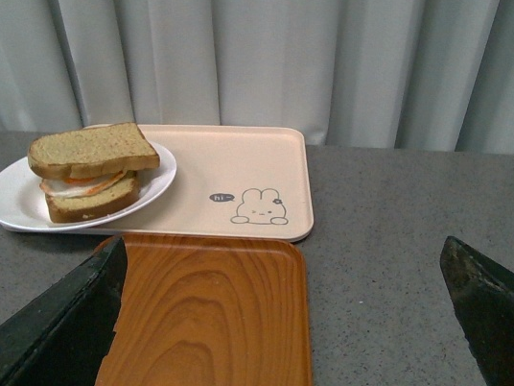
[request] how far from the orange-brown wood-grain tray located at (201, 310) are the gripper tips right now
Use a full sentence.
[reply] Measured from the fingertips, the orange-brown wood-grain tray located at (201, 310) is 28.2 cm away.
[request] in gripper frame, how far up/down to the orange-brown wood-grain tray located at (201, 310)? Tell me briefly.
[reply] You'd move 22.7 cm down.
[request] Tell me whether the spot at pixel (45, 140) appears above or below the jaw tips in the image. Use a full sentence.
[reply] The spot at pixel (45, 140) appears above the jaw tips in the image.
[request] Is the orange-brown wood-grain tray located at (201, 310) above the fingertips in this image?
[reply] No.
